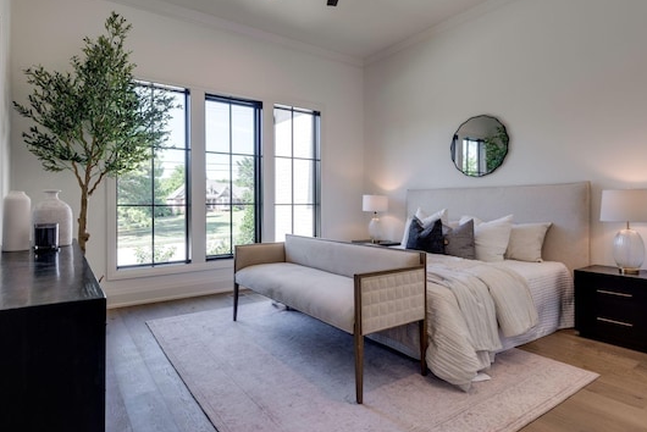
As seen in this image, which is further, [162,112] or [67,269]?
[162,112]

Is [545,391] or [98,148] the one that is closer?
[545,391]

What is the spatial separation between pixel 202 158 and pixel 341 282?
253 cm

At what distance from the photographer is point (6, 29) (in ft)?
9.14

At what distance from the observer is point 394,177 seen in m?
5.39

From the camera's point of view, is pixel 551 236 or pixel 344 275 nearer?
pixel 344 275

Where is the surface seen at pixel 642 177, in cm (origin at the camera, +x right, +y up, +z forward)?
(266, 32, 321)

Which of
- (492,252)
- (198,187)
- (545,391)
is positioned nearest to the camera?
(545,391)

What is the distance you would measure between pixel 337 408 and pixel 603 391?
5.20ft

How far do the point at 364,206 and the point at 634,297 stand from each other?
3015 millimetres

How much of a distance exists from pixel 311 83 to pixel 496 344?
4.11m

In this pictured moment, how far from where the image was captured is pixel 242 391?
2.24 m

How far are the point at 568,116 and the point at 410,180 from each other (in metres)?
1.97

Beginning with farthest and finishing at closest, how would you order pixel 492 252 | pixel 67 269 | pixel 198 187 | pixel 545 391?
pixel 198 187 > pixel 492 252 > pixel 545 391 > pixel 67 269

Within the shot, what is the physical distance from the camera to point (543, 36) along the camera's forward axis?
12.4ft

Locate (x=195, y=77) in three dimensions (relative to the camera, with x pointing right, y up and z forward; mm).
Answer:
(-1493, 1621, 4283)

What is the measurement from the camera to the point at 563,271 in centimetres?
345

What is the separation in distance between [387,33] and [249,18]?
1805 mm

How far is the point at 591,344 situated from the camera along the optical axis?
302cm

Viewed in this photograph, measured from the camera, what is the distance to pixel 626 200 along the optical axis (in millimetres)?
2924

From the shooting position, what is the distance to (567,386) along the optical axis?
2332mm

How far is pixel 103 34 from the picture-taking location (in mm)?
3696

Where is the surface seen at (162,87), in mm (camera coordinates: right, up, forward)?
(-1804, 1447, 4106)
